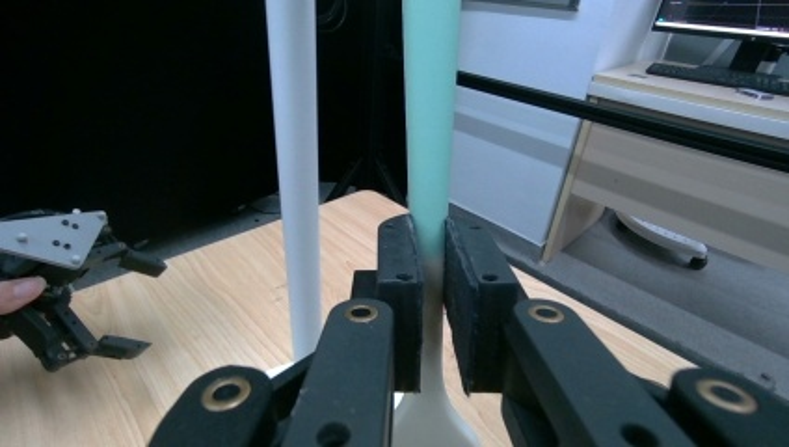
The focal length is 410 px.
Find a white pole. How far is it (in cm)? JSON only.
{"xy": [296, 79], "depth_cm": 16.8}
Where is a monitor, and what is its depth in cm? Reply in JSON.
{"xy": [748, 21], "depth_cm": 122.1}
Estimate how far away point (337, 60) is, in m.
1.623
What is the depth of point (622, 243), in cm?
179.6
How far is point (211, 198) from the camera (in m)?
1.600
